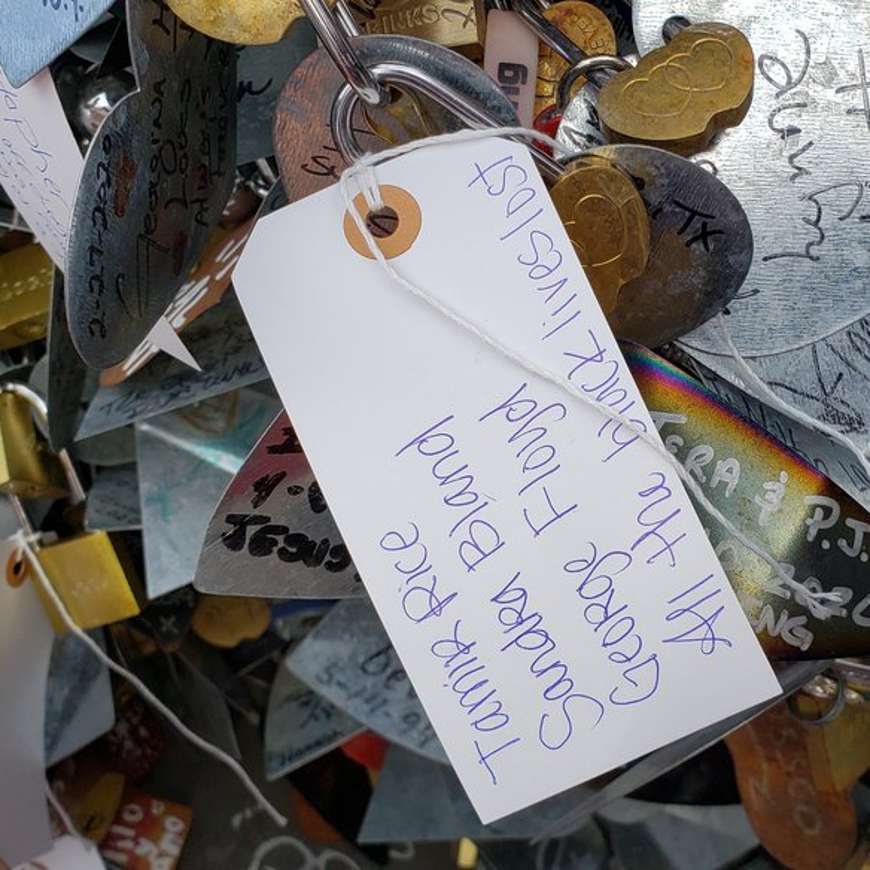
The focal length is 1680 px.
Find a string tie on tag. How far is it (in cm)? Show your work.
Position in the image: (647, 435)
Endpoints: (365, 155), (820, 617)
Span in the image = √((820 − 365)² + (617 − 155)²) = 648 px
Physical span ≈ 11.3 cm
Depth = focal length × physical span / span in the image = 1680 × 11.3 / 648 = 29.3 cm
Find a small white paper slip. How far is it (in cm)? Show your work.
Position in the image: (498, 477)
Endpoints: (337, 188), (632, 756)
Span in the image = √((632 − 337)² + (756 − 188)²) = 640 px
Physical span ≈ 11.3 cm
Depth = focal length × physical span / span in the image = 1680 × 11.3 / 640 = 29.7 cm
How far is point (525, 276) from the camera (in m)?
0.292
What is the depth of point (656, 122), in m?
0.300
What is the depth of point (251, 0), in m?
0.293
